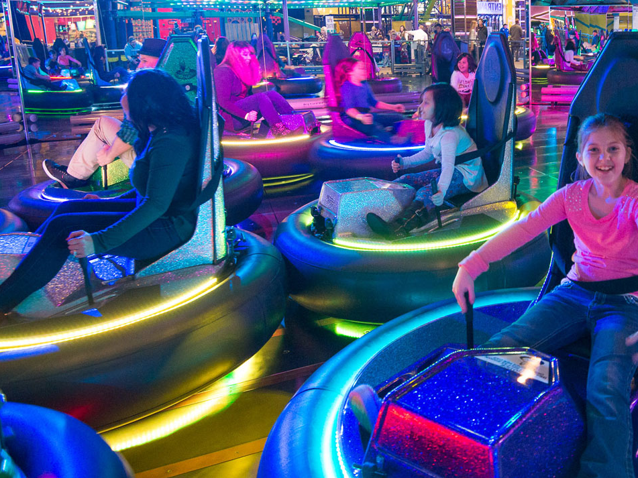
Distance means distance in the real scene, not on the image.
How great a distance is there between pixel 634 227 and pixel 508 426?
0.65 m

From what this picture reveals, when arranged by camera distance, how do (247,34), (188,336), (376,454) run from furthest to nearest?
(247,34), (188,336), (376,454)

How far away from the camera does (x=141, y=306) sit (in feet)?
7.02

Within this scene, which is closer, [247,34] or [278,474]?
[278,474]

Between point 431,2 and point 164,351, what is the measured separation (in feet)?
25.8

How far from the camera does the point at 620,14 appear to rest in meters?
9.33

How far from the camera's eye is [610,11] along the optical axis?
938 cm

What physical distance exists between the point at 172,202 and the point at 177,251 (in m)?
0.24

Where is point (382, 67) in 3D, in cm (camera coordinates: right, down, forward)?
(90, -240, 909)

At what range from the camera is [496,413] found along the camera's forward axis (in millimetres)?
1024

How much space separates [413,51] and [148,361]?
777 cm

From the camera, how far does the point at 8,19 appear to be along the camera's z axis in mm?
7262

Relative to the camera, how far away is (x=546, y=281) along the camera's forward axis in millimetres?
1718

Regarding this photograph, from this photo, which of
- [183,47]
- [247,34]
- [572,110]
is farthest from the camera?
[247,34]

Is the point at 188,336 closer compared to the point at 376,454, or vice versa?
the point at 376,454

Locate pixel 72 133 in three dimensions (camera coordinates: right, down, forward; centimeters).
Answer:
(-294, -126, 816)

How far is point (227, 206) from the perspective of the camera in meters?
3.81

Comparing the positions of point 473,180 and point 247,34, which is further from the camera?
point 247,34

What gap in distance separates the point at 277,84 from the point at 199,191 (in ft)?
20.7

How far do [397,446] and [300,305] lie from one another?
176cm

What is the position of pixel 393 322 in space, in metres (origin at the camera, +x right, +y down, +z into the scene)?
(0.22, 0.24, 1.87)

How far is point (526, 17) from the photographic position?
31.1ft

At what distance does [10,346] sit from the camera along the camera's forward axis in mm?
1953
